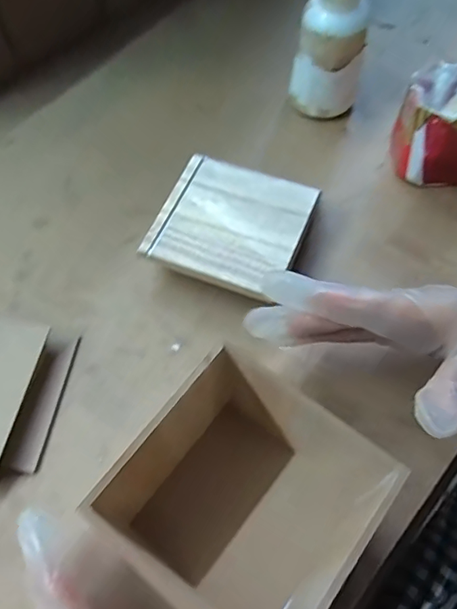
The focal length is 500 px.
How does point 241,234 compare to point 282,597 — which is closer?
point 282,597

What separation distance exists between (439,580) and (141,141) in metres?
0.44

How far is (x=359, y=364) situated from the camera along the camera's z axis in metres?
0.36

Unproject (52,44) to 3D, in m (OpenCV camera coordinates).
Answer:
(-0.189, -0.277, 0.527)

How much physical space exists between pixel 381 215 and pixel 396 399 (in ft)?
0.53

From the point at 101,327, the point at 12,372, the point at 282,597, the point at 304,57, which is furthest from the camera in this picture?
the point at 304,57

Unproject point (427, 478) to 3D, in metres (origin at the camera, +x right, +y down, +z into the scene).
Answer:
(0.131, 0.116, 0.334)

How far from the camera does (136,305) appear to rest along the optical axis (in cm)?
39.5

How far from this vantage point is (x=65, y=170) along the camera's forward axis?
1.521ft

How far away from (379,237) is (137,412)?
0.24 meters

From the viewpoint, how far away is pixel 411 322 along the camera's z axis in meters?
0.29

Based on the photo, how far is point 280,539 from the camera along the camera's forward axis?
31.0cm

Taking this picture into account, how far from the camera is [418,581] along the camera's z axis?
0.37 meters

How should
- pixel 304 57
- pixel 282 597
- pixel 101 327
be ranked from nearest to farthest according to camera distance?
pixel 282 597 → pixel 101 327 → pixel 304 57

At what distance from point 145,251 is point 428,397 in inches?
8.59

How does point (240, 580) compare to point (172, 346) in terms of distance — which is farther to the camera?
point (172, 346)

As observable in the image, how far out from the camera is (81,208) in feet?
1.46

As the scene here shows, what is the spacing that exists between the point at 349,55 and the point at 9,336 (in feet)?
1.20

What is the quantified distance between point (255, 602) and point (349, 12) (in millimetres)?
431

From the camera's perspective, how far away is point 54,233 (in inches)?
17.05

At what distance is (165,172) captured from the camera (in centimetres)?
44.8

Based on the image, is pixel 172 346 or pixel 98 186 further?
pixel 98 186

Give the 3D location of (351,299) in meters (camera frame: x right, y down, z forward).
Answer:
(0.072, -0.003, 0.296)
